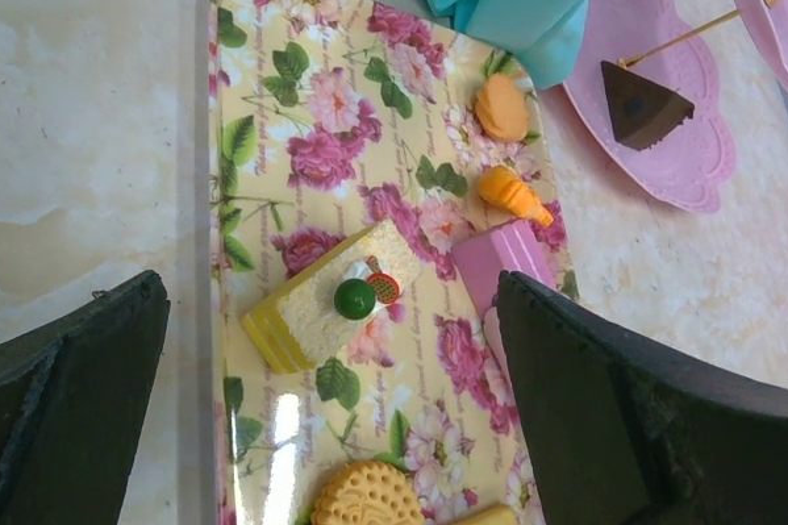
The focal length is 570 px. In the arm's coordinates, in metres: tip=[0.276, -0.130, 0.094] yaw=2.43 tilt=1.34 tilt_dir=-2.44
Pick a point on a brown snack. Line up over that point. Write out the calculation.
Brown snack: pixel (369, 499)
Where the gripper would land: (221, 334)
Offset right in the image ≈ 0.060 m
Offset up in the image ≈ -0.055 m
Image right, in the arm's axes = (cos(yaw), sin(yaw)) = (cos(2.43), sin(2.43)) = (-0.757, 0.653)
Image up, in the arm's axes = (-sin(yaw), cos(yaw)) = (-0.653, -0.757)
Move = offset right × image right + offset up × image up = 0.060 × (-0.757, 0.653) + (-0.055) × (-0.653, -0.757) = (-0.010, 0.081) m
Target = tip + move = (0.276, -0.130) + (-0.010, 0.081) = (0.266, -0.049) m
Length of the move = √((-0.010)² + 0.081²) = 0.082 m
Lined up before moving (within 0.02 m)? 0.082 ≥ 0.02, so no
